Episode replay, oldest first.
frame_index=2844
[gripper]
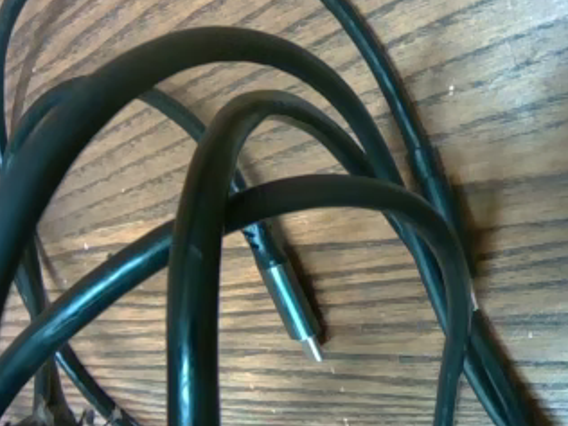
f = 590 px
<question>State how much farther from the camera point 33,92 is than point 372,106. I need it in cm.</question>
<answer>7.2cm.</answer>
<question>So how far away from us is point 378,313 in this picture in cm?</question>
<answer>14.3cm.</answer>
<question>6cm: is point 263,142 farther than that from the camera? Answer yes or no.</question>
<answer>Yes.</answer>
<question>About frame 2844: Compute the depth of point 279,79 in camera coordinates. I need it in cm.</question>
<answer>14.6cm.</answer>
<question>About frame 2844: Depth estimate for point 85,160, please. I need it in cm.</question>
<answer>19.7cm.</answer>
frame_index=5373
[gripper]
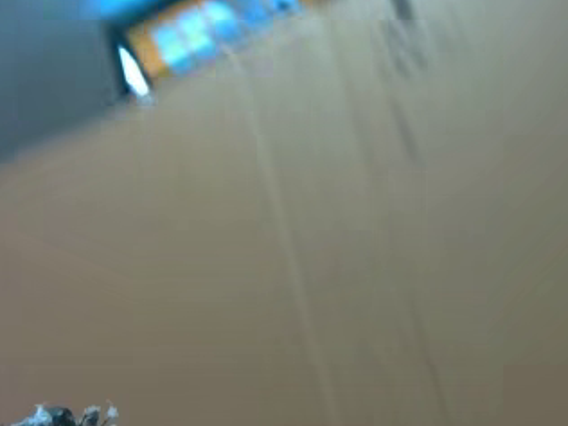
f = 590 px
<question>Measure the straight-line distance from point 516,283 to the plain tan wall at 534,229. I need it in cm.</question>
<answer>6.3cm.</answer>
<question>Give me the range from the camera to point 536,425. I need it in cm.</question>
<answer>58.1cm.</answer>
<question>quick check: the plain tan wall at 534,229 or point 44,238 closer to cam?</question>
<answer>The plain tan wall at 534,229.</answer>
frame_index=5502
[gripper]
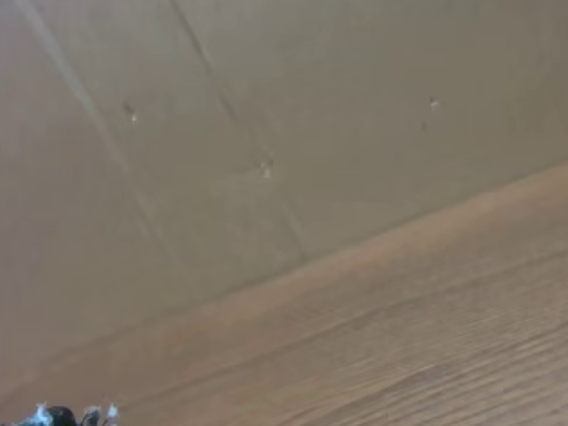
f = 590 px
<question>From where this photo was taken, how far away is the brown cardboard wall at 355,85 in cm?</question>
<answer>58.7cm.</answer>
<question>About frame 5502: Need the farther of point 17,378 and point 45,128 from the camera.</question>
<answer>Point 17,378.</answer>
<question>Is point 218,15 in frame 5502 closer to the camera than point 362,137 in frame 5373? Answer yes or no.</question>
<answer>Yes.</answer>
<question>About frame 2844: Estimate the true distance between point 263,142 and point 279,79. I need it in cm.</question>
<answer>1.7cm.</answer>
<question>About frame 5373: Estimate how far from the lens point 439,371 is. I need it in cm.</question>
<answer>63.9cm.</answer>
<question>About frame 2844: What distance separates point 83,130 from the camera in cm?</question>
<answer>6.8cm.</answer>
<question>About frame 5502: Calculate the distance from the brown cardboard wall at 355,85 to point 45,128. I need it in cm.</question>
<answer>33.2cm.</answer>
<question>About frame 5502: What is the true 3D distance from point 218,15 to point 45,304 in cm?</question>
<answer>40.9cm.</answer>
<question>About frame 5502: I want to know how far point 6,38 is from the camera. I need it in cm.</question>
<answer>63.8cm.</answer>
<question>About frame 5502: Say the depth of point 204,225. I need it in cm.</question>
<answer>67.6cm.</answer>
